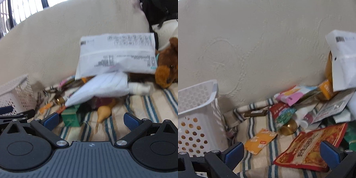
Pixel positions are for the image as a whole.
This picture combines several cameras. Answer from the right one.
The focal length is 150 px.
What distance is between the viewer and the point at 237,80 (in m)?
0.459

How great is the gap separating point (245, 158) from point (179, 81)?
0.362 m

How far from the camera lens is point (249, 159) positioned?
0.924 feet

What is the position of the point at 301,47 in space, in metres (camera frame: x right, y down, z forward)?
(0.106, -0.132, 0.441)

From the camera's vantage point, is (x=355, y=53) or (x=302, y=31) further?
(x=302, y=31)

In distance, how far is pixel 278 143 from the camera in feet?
0.989

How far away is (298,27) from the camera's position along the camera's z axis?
436 millimetres

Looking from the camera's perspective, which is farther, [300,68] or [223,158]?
[300,68]

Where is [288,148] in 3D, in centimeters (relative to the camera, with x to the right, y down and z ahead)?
(4.1, 11.9, 27.7)

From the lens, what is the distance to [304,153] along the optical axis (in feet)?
0.732

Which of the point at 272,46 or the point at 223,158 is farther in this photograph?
the point at 272,46

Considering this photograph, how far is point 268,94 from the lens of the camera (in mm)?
466

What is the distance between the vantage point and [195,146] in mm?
224

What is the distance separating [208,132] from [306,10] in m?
0.449

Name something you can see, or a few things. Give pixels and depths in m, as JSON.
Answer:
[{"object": "striped cloth", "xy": [256, 163], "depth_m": 0.264}, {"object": "cream cushion", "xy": [247, 42], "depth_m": 0.444}, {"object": "small orange sachet", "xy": [260, 141], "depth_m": 0.326}]

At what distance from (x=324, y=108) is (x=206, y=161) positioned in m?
0.300

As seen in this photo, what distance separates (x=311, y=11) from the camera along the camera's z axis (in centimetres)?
42.9

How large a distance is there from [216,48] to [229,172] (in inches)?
17.54
